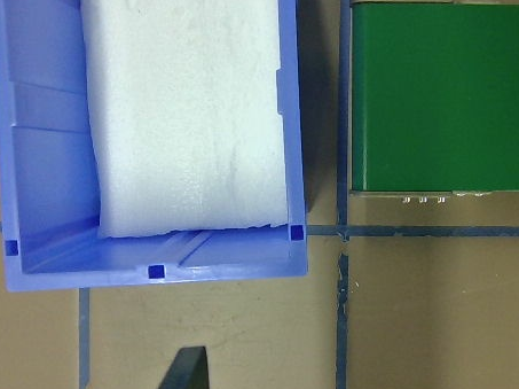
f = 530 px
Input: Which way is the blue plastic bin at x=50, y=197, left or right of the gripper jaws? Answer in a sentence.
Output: From the hand's current position, the blue plastic bin at x=50, y=197 is to the left.
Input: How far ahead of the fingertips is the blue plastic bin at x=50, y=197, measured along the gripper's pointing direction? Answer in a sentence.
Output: The approach-axis offset between the TCP and the blue plastic bin at x=50, y=197 is 23.6 centimetres.
